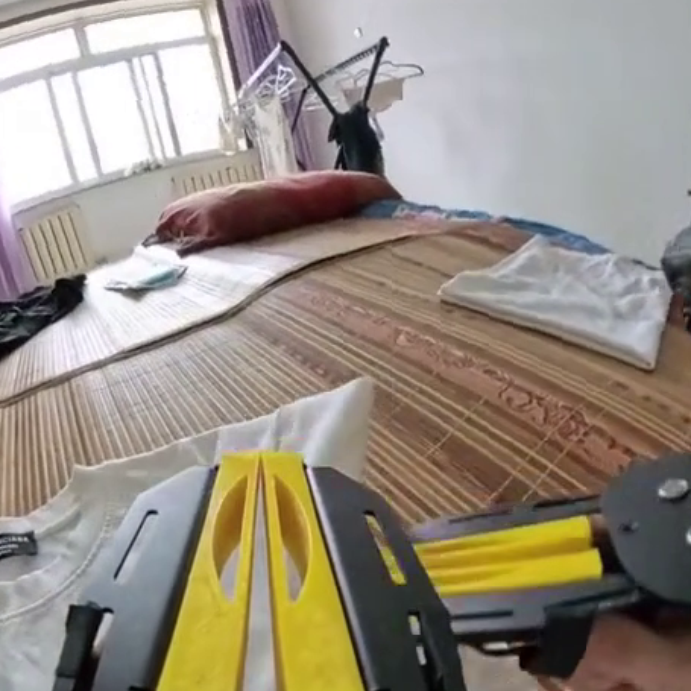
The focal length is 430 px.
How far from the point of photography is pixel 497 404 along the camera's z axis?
0.491m

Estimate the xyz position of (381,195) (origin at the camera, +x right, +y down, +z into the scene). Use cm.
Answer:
(15.6, -59.6, 170.9)

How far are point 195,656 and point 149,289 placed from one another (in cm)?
124.5

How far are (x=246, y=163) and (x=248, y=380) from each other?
4.647 metres

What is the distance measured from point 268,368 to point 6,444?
1.420 ft

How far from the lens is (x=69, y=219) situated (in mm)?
3817

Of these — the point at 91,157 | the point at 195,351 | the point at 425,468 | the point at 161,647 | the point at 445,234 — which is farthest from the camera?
the point at 91,157

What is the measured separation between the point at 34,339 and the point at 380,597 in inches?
48.91

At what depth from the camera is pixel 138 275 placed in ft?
4.177

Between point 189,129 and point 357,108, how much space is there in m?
2.215

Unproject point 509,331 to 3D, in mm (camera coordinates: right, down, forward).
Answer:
(246, -28, 641)

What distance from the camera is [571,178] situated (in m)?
2.793

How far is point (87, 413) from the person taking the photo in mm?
573

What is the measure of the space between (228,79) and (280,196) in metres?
3.790

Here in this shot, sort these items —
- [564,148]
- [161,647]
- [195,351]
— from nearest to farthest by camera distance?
[161,647] < [195,351] < [564,148]

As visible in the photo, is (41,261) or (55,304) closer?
(55,304)

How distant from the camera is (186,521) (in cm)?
8.5

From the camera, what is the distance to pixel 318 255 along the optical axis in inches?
39.31

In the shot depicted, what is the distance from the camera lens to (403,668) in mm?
59

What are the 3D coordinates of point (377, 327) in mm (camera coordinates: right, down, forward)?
(49, -29, 680)

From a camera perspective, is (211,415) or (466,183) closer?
(211,415)

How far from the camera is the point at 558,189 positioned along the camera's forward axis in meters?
2.920
